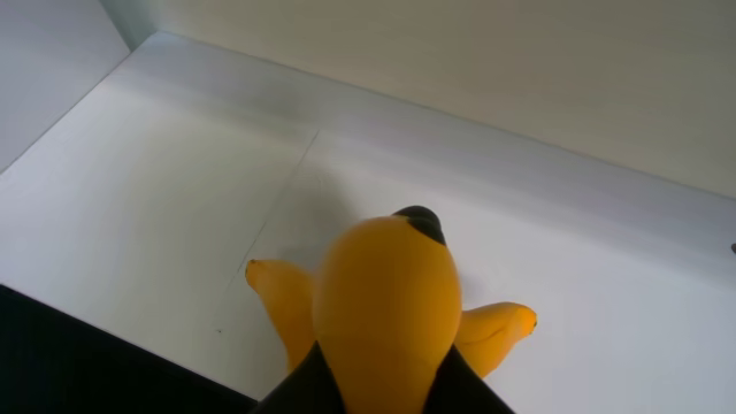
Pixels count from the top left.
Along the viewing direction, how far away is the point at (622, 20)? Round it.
7 in
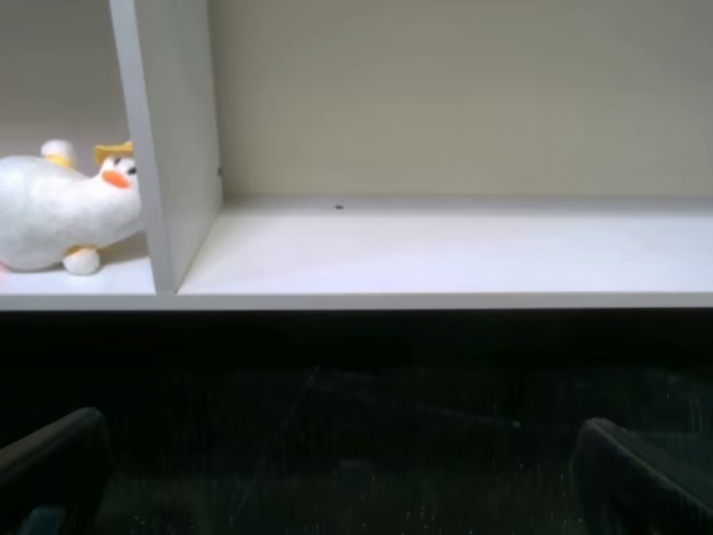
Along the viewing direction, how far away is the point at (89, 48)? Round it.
15 in
